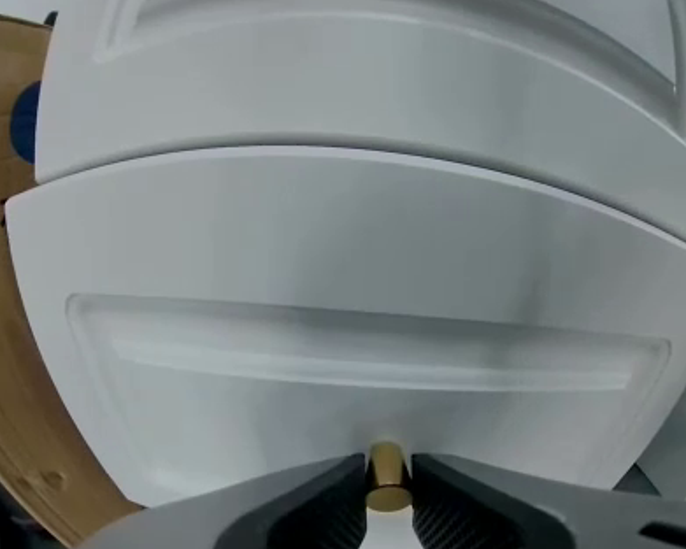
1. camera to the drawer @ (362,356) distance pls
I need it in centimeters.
10.6 centimeters.
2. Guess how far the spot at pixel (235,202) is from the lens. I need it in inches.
3.5 inches.
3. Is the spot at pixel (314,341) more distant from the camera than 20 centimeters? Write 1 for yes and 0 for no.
0
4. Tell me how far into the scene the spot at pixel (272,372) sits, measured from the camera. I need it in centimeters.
11.1 centimeters.
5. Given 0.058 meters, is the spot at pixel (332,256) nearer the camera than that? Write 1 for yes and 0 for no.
0
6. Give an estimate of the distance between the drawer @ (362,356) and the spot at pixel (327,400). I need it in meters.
0.027 meters.
